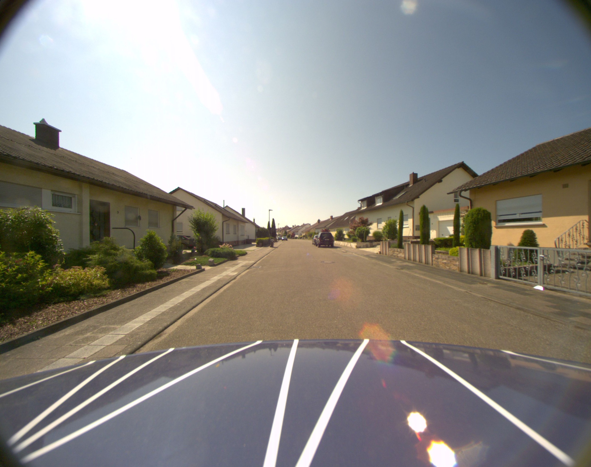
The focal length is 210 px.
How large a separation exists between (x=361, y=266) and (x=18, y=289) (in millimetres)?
10466

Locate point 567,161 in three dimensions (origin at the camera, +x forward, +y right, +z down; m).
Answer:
(7.81, 10.18, -2.78)

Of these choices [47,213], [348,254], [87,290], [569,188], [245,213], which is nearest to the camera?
[87,290]

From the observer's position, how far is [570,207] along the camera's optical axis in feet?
26.5

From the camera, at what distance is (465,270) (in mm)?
7648

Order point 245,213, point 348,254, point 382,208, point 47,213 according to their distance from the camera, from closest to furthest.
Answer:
point 47,213
point 348,254
point 382,208
point 245,213

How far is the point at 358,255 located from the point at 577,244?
31.3 feet

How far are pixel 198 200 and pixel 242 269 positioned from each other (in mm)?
18724

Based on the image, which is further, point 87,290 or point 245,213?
point 245,213

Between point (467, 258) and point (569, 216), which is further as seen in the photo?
point (569, 216)

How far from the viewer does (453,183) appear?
73.1 feet

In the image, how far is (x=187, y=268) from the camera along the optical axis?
1010cm

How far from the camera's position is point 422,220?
11.8m

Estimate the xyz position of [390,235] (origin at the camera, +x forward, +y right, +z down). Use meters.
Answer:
(21.73, 9.84, -0.05)

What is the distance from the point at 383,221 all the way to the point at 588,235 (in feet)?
63.3

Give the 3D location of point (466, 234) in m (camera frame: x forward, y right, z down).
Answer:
(8.69, 7.13, -0.07)

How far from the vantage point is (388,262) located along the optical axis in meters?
11.1

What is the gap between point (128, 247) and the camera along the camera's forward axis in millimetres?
11559

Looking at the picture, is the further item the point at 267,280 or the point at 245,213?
the point at 245,213

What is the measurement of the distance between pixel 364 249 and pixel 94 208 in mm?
18184

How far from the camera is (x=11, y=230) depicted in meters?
4.64

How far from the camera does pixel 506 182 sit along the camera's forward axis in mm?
10172

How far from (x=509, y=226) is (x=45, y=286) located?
1665 cm
